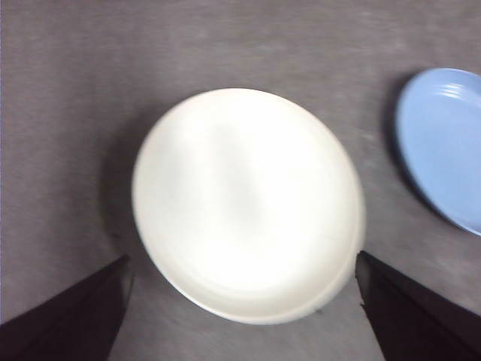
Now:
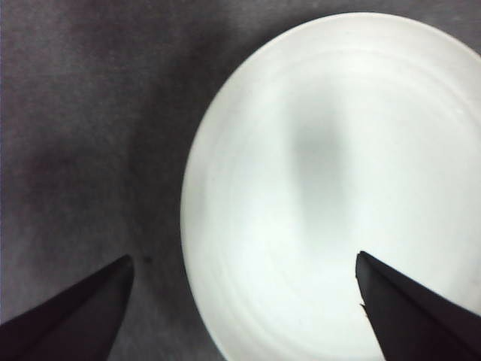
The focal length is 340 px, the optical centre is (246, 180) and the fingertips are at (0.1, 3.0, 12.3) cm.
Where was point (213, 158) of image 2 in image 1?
[154, 169]
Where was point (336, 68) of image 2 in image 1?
[234, 115]
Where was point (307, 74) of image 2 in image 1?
[216, 118]
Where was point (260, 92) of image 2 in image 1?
[186, 128]
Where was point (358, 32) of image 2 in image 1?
[243, 98]
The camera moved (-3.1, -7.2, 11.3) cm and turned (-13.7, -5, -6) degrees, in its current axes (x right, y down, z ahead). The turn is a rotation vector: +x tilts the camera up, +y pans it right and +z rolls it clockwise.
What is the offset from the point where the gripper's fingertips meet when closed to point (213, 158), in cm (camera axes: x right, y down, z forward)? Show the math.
Match in image 1: (154, 169)
Lens distortion: small
Corrected for the turn = (154, 169) rotated by (13.7, 5, 6) degrees = (188, 78)
Parallax in y = 78 − 158 = -80 px
Pixels from centre = 78 − 180 = -102 px
Depth = (focal length × move down − pixels from centre × move ahead) ÷ parallax = (340 × (-7.2) − (-102) × 11.3) ÷ (-80) = (-2448 − (-1152.6)) ÷ (-80) = -1295.4 ÷ (-80) = 16.2 cm
Right of the camera = (x − centre x) × depth ÷ focal length = (213 − 246) × 16.2 ÷ 340 = -1.6 cm
Down from the camera = (y − centre y) × depth ÷ focal length = (158 − 180) × 16.2 ÷ 340 = -1.0 cm
Offset = (right, down, depth) − fingertips = (-1.6, -1.0, 16.2) − (0.1, 3.0, 12.3) = (-1.7, -4.0, 3.9) cm
Would the fingertips close on that exact spot? no
